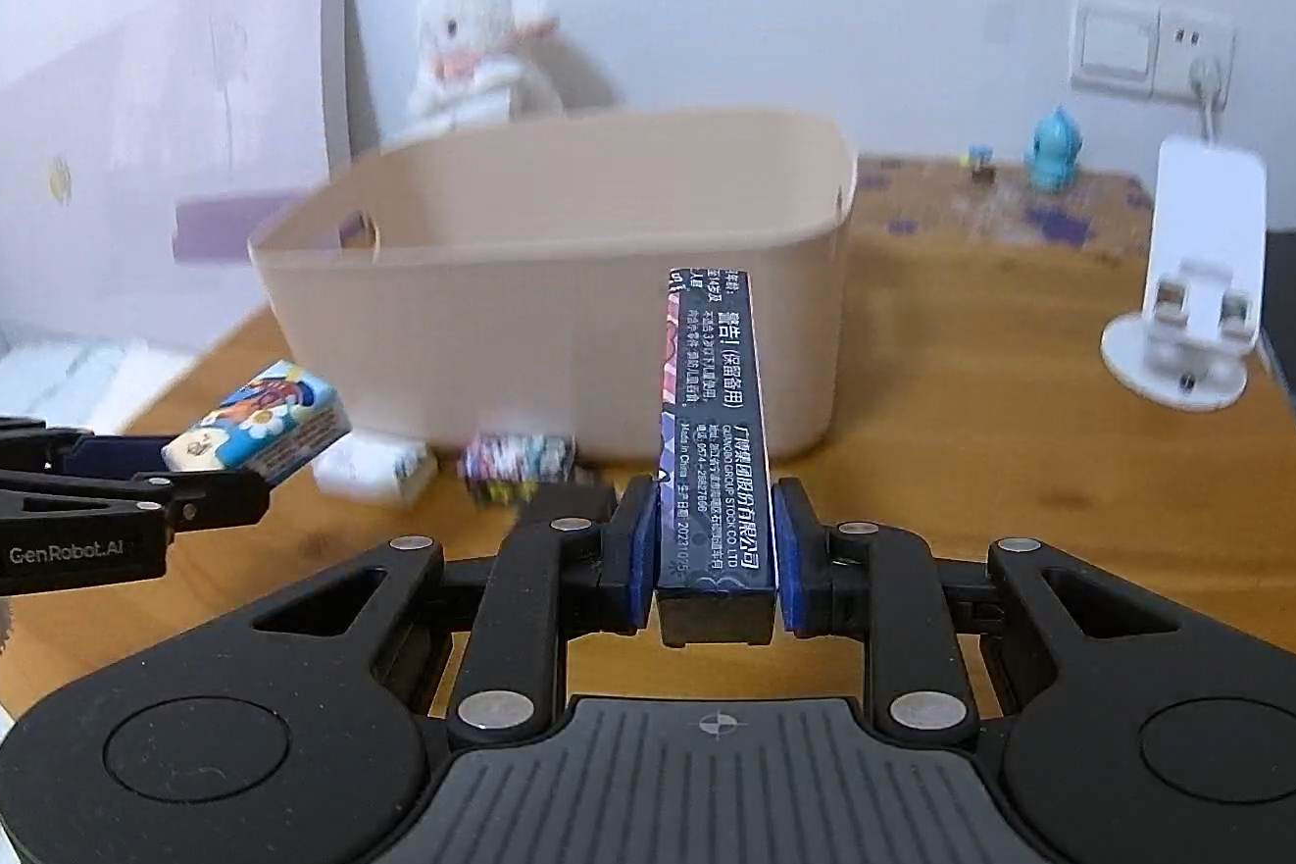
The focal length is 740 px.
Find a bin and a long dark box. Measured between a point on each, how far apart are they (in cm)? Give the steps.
Bin: at (566, 317), depth: about 27.4 cm
Long dark box: at (718, 415), depth: about 13.5 cm
Difference in the image plane: about 6.1 cm
Depth difference = 27.4 - 13.5 = 13.9 cm
Total distance = sqrt(difference in the image plane^2 + depth difference^2) = sqrt(6.1^2 + 13.9^2) = 15.2 cm
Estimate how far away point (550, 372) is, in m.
0.29
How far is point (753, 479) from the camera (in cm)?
12.2
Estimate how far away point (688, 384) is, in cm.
14.2
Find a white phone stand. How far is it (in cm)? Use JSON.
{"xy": [1193, 287], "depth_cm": 30.7}
